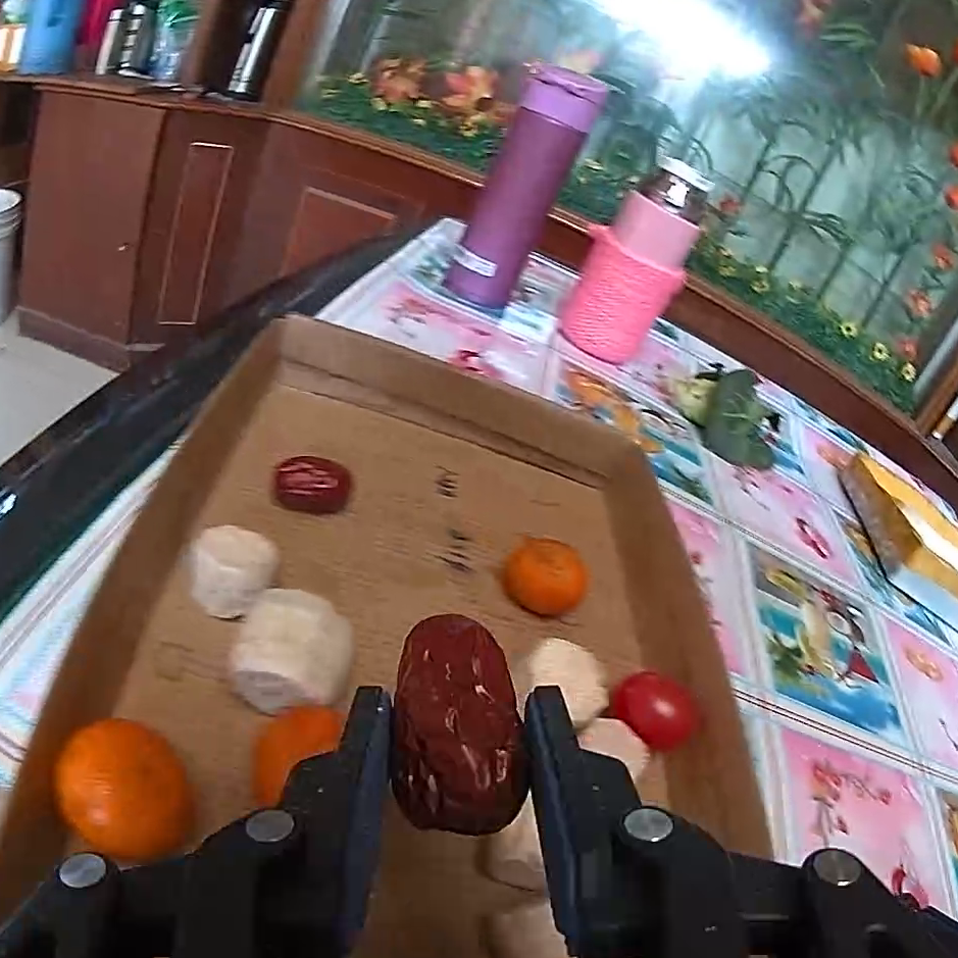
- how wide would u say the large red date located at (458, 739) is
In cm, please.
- 2.3cm
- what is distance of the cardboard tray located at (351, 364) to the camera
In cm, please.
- 30.5cm
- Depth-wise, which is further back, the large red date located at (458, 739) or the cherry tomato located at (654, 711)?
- the cherry tomato
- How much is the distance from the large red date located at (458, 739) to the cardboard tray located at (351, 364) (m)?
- 0.243m
